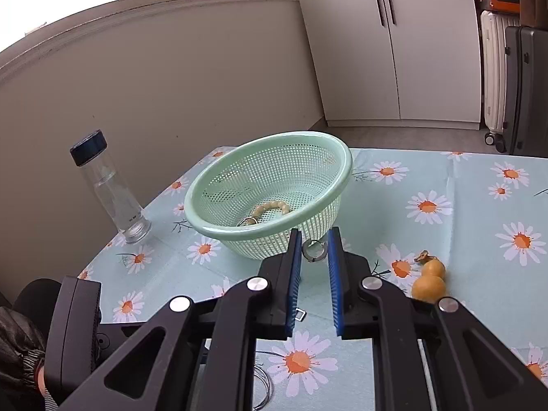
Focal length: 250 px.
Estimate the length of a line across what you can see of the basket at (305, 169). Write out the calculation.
Real size ≈ 17.9 cm
Edge pixels: (191, 224), (351, 165)
Apparent size = √((351 − 191)² + (224 − 165)²) = 171 px
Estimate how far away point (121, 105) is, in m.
0.58
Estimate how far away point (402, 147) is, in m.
1.26
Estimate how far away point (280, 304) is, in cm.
7.1
